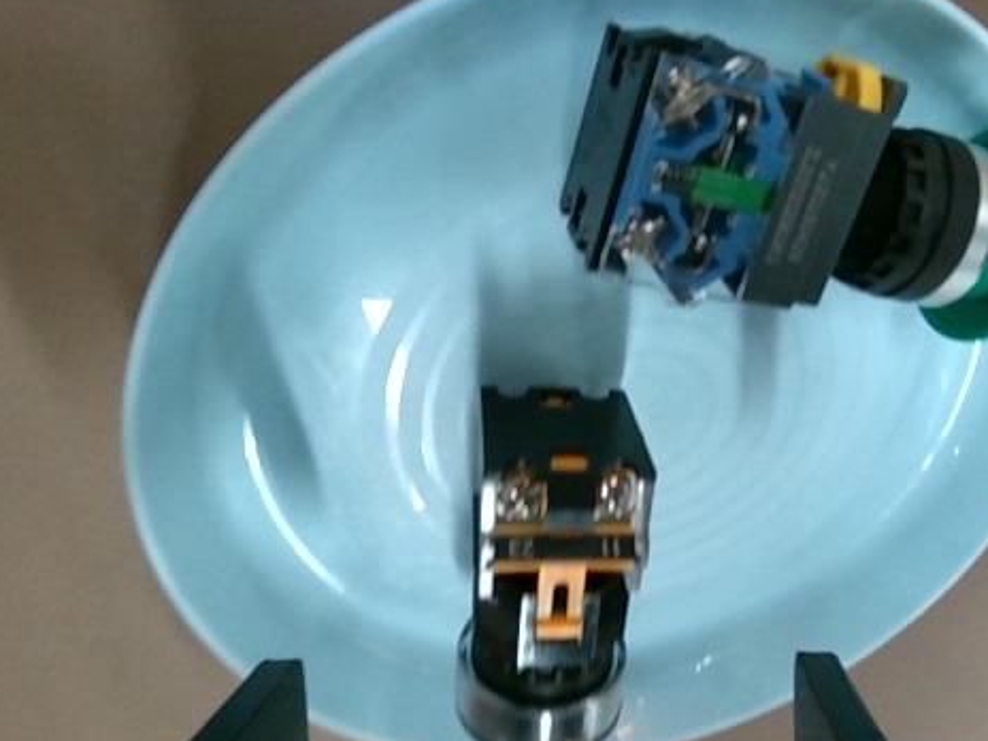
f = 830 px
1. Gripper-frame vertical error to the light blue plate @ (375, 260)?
81 millimeters up.
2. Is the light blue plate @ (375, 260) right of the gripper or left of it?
Left.
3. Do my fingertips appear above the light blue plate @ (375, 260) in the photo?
No.
